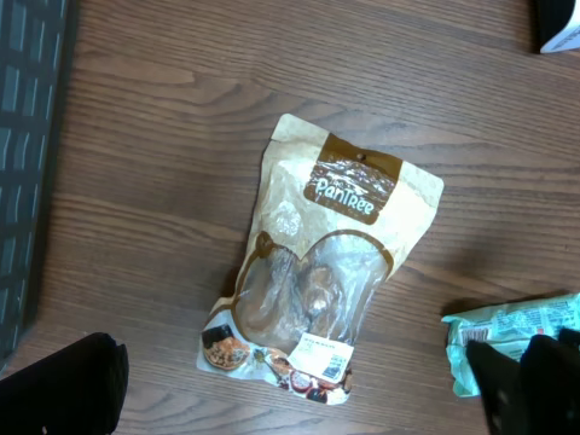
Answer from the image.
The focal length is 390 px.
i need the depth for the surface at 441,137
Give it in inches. 13.6 in
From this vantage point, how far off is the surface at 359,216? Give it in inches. 13.2 in
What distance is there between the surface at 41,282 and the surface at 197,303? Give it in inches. 5.3 in
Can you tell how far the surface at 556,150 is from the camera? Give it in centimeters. 35.1 cm
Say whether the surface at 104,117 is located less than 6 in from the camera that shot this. no
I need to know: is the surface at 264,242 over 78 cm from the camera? no
